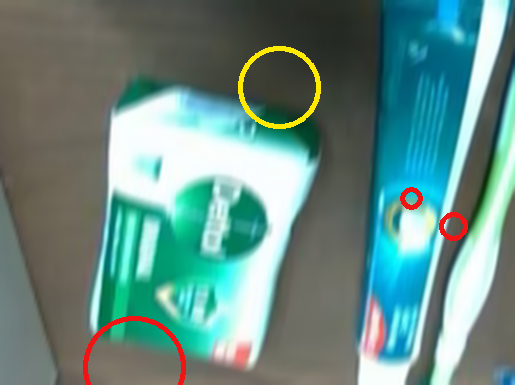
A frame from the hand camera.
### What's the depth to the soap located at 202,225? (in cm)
~21.4 centimeters

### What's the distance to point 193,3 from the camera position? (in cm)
~21.0 centimeters

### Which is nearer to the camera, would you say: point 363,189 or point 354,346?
point 363,189

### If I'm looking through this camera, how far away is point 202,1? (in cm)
~20.9 centimeters

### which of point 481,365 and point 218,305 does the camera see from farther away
point 481,365

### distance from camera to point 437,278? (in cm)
~25.3 centimeters

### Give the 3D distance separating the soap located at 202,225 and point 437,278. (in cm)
~8.8 centimeters

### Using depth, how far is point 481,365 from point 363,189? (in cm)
~9.0 centimeters

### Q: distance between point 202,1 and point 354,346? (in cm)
~13.9 centimeters

